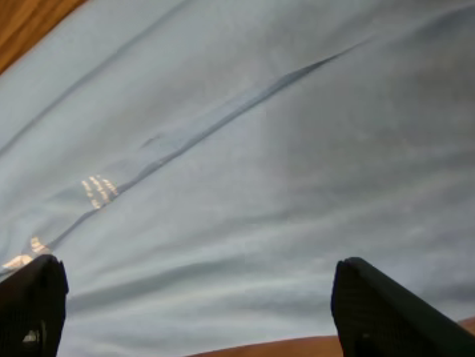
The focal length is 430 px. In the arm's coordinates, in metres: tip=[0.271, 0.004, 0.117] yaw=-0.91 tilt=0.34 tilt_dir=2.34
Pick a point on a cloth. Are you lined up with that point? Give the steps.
Cloth: at (330, 93)
Spot straight below the gripper: (290, 82)
Error right in the image ≈ 0.018 m
Error up in the image ≈ -0.003 m
Image right, in the arm's axes = (cos(yaw), sin(yaw)) = (cos(-0.91), sin(-0.91)) = (0.614, -0.790)
Image up, in the arm's axes = (-sin(yaw), cos(yaw)) = (0.790, 0.614)
Move = error right * image right + error up * image up = 0.018 * (0.614, -0.790) + (-0.003) * (0.790, 0.614) = (0.009, -0.016) m
Goal = tip + move = (0.271, 0.004) + (0.009, -0.016) = (0.280, -0.012) m
Length of the move = sqrt(0.009^2 + (-0.016)^2) = 0.018 m
Lined up (within 0.02 m)? 0.018 < 0.02, so yes
